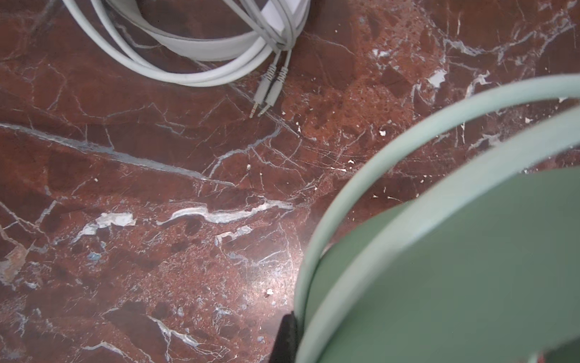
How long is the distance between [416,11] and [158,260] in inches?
13.27

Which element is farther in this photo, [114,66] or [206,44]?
[114,66]

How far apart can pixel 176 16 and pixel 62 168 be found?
158 mm

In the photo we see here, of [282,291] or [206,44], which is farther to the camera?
[282,291]

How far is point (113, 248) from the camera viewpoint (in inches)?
8.97

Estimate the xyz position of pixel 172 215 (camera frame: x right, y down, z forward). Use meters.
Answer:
(-0.109, 0.030, 0.230)

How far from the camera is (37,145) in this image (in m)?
0.22

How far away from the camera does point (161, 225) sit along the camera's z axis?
230mm

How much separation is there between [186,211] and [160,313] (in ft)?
0.32

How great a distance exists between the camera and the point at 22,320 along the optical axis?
22.5 centimetres

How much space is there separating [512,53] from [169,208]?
0.38 meters

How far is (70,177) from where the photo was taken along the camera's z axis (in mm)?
221

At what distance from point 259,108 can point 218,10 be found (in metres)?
0.09

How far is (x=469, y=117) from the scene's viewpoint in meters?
0.07

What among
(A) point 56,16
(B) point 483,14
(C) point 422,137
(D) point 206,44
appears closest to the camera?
(C) point 422,137

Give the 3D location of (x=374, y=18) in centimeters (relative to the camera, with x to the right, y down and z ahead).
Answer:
(8.3, -14.7, 23.4)

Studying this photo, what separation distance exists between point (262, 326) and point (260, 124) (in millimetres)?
190

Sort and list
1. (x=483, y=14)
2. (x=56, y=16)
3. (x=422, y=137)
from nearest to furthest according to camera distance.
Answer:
(x=422, y=137), (x=56, y=16), (x=483, y=14)

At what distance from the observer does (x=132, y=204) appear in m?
0.23

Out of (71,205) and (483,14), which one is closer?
(71,205)

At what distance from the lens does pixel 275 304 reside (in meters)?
0.24

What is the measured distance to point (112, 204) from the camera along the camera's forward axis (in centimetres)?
22.5

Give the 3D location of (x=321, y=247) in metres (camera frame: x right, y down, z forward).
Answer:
(0.011, 0.022, 0.084)
